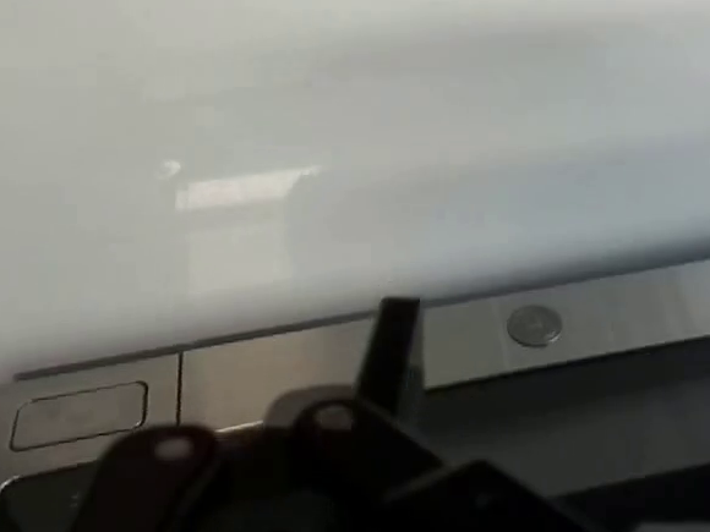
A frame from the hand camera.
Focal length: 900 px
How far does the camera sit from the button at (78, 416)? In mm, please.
506 mm, roughly.
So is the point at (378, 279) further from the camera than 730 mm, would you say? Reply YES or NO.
NO
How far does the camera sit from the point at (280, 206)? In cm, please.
About 48.5 cm.
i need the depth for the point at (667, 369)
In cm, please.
Depth: 46.9 cm.
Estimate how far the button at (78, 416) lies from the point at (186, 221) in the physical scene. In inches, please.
About 4.7 in, straight-line.
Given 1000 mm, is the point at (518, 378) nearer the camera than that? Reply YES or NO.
YES
